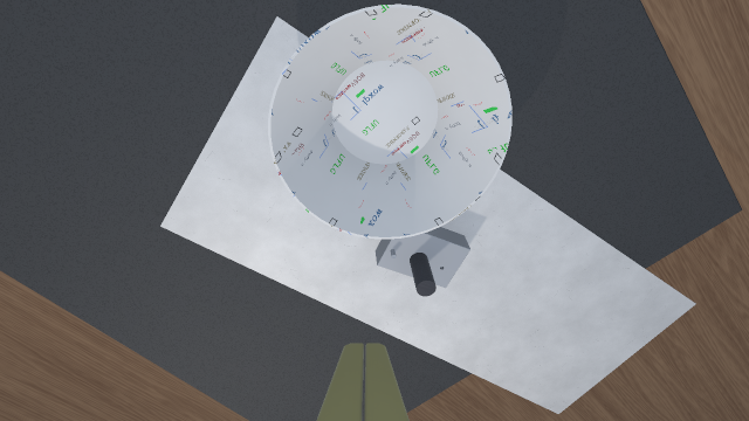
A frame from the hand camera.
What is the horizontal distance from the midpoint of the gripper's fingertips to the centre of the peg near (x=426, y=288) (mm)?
220
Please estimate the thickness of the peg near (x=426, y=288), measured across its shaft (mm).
22
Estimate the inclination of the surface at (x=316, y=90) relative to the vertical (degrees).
40
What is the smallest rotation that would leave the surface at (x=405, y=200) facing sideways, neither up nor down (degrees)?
40
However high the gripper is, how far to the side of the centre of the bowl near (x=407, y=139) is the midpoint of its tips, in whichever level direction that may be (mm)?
52
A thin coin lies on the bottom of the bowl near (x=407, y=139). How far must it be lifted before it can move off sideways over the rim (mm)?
67
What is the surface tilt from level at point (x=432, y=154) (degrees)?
50
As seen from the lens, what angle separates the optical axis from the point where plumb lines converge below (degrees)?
30
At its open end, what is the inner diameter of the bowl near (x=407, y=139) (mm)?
226
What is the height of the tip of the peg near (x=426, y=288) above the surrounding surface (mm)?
55
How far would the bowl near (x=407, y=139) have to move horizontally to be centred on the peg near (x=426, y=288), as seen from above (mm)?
176
